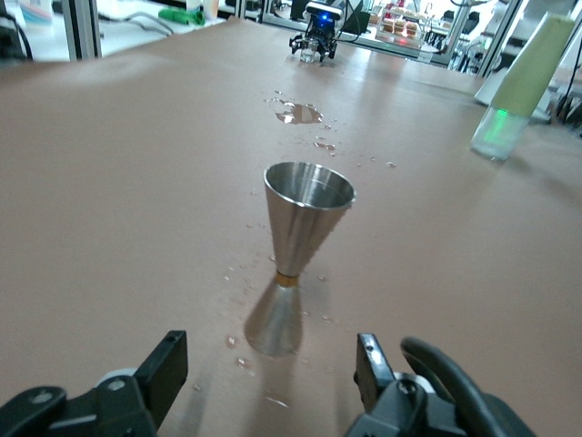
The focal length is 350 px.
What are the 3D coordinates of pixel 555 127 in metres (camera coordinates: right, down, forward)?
(0.753, -0.272, 1.006)

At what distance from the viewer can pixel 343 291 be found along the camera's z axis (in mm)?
288

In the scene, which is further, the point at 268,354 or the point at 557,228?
the point at 557,228

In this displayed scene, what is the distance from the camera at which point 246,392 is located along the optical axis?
0.203 m

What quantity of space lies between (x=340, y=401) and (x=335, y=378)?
15 mm

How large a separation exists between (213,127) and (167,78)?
0.788 feet

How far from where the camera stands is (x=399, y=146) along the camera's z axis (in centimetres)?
61.4

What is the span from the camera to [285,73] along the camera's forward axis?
904 mm

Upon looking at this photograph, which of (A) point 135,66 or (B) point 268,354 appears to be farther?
(A) point 135,66

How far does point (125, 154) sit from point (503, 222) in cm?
47.0

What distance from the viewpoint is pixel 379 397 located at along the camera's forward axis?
0.361 ft

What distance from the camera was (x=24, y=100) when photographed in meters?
0.468

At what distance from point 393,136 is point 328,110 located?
0.463ft

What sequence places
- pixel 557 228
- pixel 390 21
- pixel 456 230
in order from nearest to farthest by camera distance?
pixel 456 230
pixel 557 228
pixel 390 21

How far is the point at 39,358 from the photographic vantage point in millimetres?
196

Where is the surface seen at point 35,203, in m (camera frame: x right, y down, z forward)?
(-0.224, -0.016, 0.303)

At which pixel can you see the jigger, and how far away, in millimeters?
(297, 248), 184 millimeters

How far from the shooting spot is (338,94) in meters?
0.832
